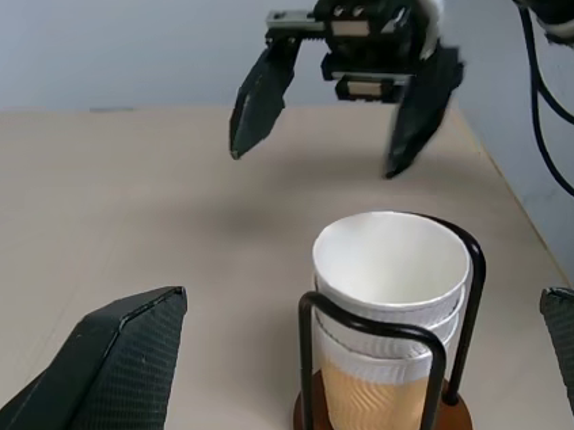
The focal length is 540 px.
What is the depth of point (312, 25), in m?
0.272
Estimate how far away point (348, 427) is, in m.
0.286
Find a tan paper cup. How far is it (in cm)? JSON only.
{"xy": [390, 266], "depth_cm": 28.4}
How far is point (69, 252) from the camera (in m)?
0.478
